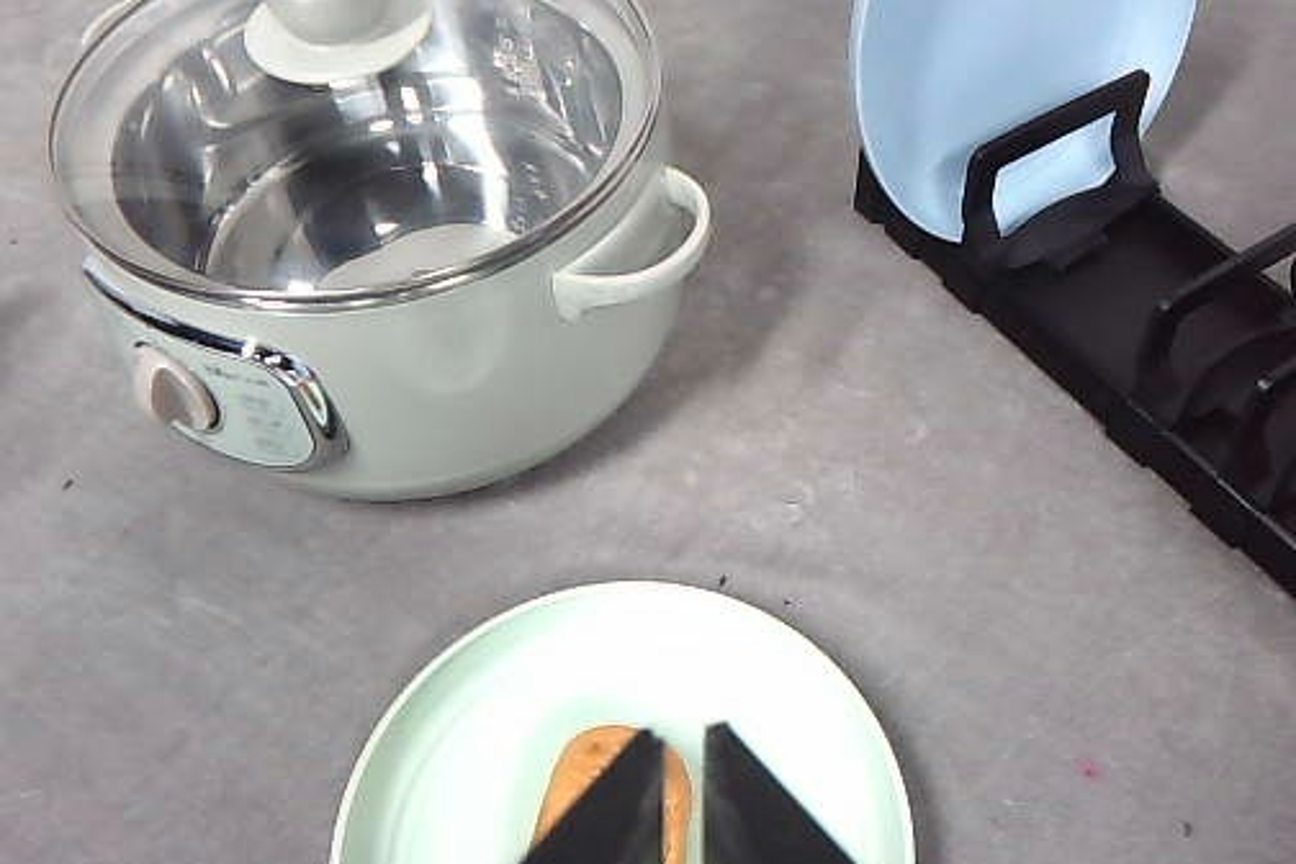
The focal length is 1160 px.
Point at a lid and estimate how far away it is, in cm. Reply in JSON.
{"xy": [353, 111], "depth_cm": 54.9}
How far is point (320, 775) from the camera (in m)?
0.45
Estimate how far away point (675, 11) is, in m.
0.72
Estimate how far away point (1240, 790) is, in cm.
42.9
